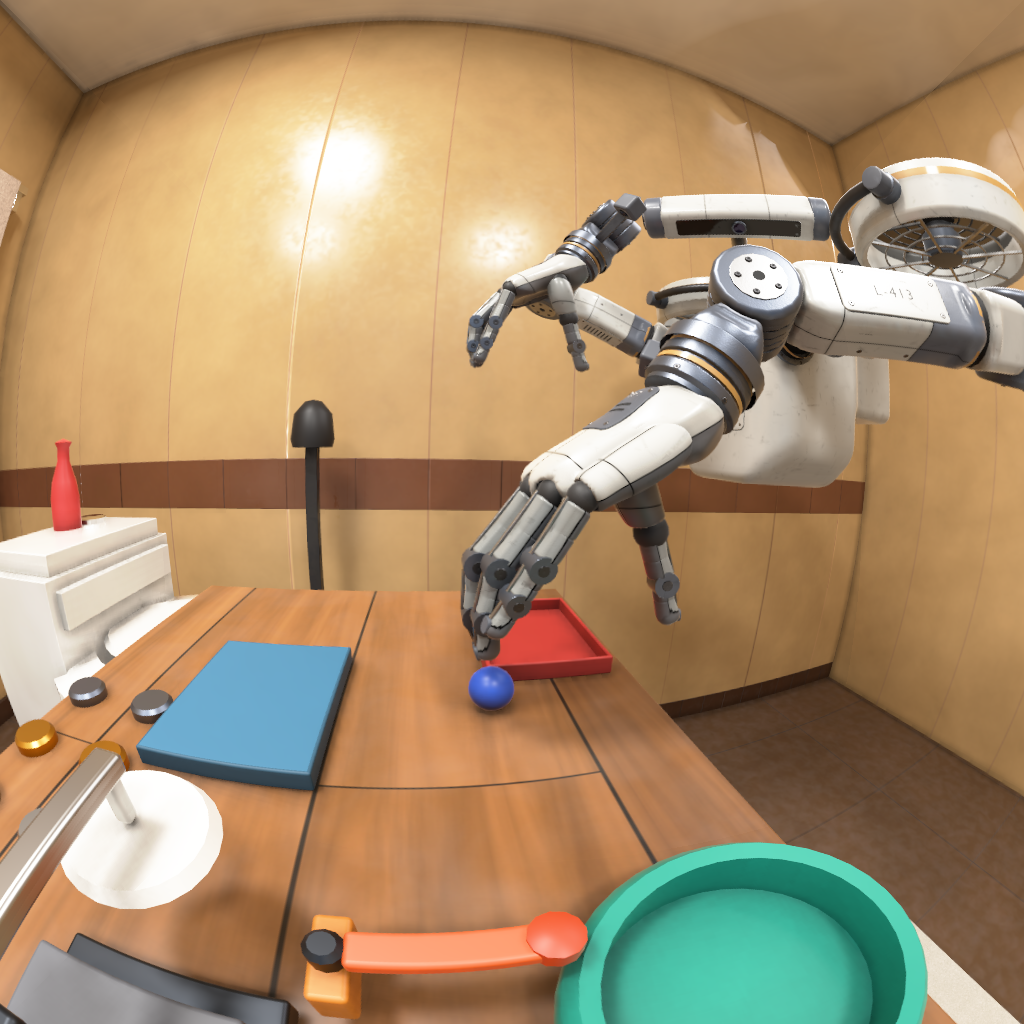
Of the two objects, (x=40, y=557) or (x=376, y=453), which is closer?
(x=40, y=557)

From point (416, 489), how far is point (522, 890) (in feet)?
3.640

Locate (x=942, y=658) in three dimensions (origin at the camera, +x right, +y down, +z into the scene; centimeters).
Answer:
(161.3, 54.9, 104.4)

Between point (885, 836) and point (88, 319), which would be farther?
point (88, 319)

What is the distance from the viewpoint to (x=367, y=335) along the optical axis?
1.096 m

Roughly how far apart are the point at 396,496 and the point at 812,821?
1.516m

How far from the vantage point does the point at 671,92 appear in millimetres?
1108

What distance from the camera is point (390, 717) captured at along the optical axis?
0.235 metres

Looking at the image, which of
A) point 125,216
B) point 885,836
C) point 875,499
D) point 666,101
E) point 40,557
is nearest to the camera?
point 40,557

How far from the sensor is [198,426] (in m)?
1.037

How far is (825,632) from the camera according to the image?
1580 millimetres

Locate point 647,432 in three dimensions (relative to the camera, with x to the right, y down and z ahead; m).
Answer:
(0.064, -0.037, 0.200)

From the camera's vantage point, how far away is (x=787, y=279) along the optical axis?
196 millimetres

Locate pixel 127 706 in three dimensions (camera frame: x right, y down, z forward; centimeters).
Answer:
(-24.0, 12.1, 18.5)

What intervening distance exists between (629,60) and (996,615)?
244.9 cm

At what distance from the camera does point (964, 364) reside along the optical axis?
0.177m

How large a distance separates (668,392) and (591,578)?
1.147 metres

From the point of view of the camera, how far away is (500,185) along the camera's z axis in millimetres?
1086

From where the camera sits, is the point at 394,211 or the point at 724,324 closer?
the point at 724,324

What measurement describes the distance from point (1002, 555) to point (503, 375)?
1.791 m

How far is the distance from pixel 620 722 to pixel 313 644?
23.7 centimetres

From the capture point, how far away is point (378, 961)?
0.212ft

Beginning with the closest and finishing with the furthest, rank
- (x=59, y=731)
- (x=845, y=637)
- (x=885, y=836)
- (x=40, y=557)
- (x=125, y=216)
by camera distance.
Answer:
1. (x=59, y=731)
2. (x=40, y=557)
3. (x=885, y=836)
4. (x=125, y=216)
5. (x=845, y=637)
